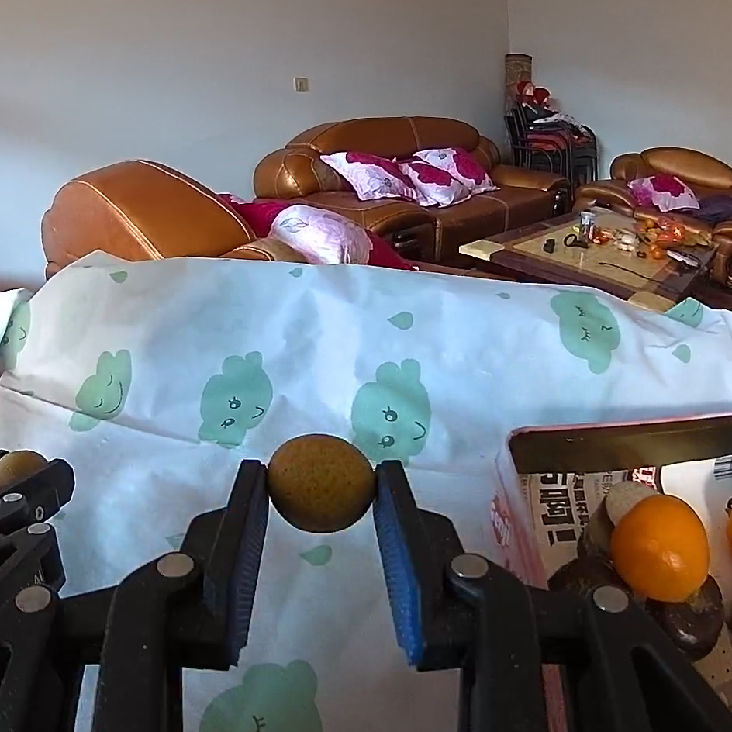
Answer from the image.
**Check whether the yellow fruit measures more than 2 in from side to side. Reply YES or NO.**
NO

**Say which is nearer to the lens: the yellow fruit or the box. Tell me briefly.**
Should be the yellow fruit.

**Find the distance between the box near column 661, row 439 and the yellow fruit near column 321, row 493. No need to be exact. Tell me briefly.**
7 in or so.

